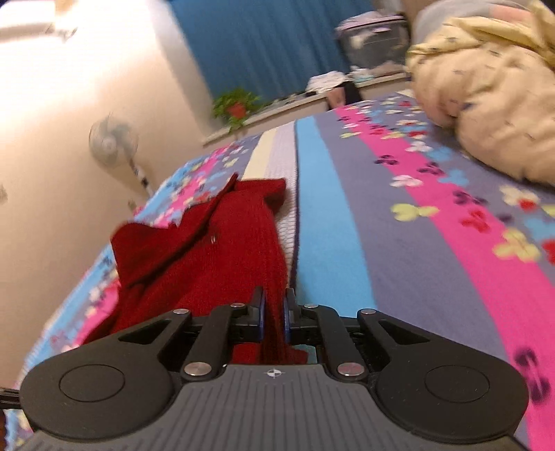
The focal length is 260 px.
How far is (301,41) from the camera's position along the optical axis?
6.315 ft

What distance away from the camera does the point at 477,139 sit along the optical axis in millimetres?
382

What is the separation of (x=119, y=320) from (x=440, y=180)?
65.2 centimetres

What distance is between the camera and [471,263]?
25.9cm

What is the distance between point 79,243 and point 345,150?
1777 millimetres

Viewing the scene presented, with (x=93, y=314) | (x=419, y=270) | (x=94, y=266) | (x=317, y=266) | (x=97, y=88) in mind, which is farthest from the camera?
(x=97, y=88)

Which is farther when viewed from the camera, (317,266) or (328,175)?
(328,175)

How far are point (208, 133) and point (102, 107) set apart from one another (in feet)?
3.482

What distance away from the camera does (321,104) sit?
5.729 ft

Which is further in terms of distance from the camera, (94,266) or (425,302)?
(94,266)

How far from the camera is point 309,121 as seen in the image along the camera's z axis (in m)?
1.260

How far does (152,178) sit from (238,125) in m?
0.898

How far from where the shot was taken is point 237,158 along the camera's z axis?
3.751 ft

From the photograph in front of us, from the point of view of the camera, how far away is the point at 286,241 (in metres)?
0.456

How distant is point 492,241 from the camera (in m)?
0.266

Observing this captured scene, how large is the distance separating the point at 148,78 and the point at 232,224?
1.940 meters

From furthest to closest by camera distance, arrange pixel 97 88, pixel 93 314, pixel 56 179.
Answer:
pixel 97 88 > pixel 56 179 > pixel 93 314

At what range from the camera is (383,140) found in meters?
0.704

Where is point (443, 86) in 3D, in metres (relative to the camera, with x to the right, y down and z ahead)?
(0.365, -0.315, 0.409)

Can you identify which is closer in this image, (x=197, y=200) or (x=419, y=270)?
(x=419, y=270)

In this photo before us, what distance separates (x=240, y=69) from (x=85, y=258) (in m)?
2.140

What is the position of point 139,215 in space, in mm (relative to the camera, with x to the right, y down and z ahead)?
(-585, -72, 1023)

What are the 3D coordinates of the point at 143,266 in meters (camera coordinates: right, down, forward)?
(-0.278, 0.073, 0.499)
